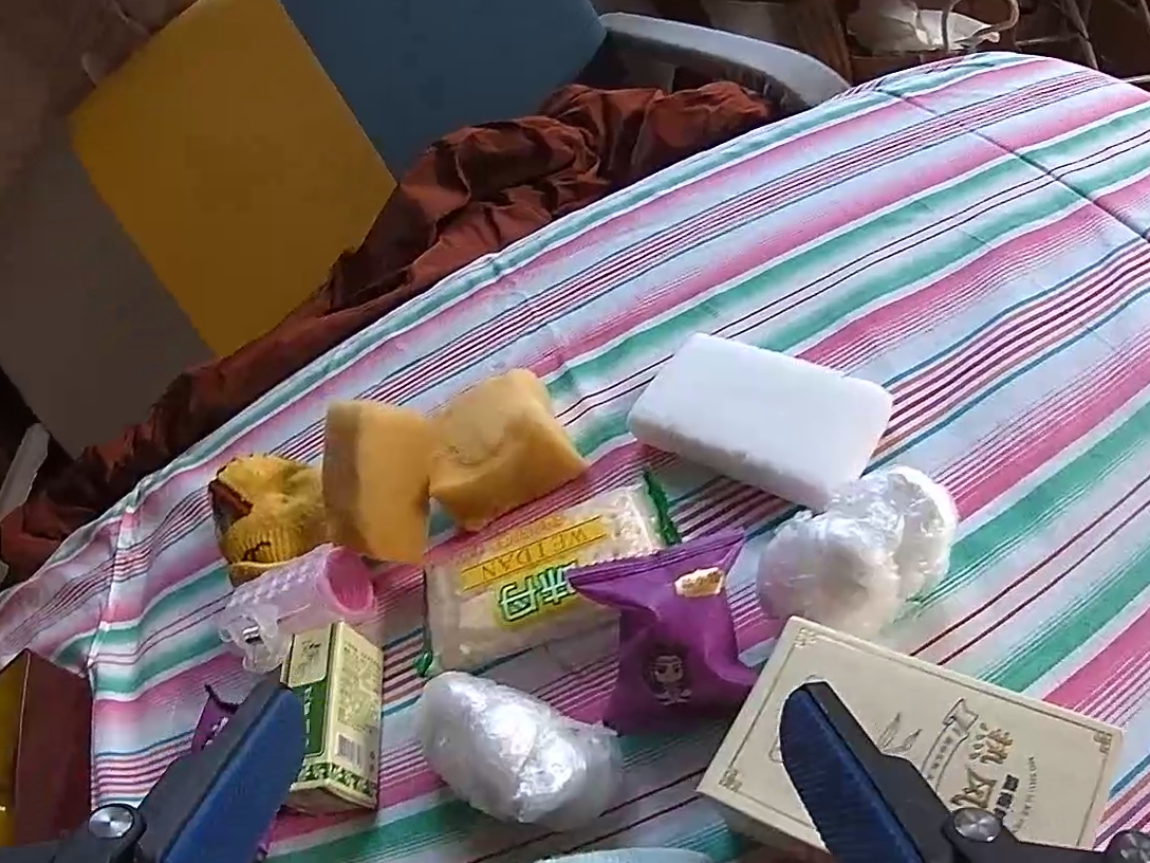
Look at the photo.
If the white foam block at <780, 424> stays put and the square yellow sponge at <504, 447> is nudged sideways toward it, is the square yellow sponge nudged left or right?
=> right
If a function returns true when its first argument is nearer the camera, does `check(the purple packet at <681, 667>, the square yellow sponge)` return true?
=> yes
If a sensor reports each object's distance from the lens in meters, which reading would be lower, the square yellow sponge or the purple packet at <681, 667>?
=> the purple packet
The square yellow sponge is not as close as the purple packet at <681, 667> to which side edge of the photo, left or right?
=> right
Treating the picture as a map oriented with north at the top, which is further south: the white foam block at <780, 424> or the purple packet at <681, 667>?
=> the purple packet
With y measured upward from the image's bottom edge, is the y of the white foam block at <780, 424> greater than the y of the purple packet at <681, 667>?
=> yes
